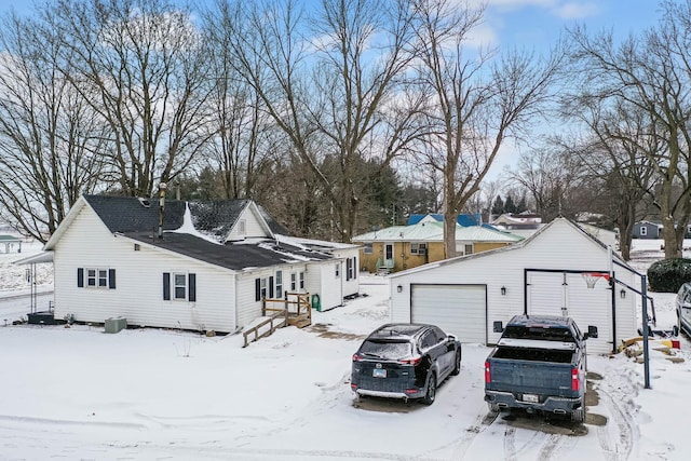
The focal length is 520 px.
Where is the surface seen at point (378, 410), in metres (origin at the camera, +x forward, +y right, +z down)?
(11.20, 0.71, 3.88)

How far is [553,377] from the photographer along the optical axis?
9.66 meters

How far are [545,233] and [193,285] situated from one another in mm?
13454

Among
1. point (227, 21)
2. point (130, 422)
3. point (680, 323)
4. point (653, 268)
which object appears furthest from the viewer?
point (227, 21)

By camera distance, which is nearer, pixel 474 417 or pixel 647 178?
pixel 474 417

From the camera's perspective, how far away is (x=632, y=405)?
1098 centimetres

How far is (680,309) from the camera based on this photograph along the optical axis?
18.0 m

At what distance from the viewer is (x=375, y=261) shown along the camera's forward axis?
45.7 m

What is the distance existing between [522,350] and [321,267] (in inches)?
652

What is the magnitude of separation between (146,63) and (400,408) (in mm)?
28780

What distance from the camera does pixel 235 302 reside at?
20.3 m

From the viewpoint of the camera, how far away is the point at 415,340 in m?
11.7

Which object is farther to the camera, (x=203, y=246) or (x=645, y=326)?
(x=203, y=246)

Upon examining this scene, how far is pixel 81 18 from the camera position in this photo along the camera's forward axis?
29906mm

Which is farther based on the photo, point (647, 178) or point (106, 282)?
point (647, 178)

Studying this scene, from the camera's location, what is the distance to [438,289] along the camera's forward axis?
1831cm

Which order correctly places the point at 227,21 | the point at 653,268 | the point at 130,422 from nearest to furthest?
the point at 130,422, the point at 653,268, the point at 227,21

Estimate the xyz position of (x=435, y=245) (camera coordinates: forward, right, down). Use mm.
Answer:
(43812, 7591, 1273)

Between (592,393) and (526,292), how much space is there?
5.40 meters

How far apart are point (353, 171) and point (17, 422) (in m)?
30.7

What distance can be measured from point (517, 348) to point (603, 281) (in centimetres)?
732

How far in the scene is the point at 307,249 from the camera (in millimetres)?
29422

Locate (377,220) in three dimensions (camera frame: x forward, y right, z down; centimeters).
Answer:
(6231, 381, -116)
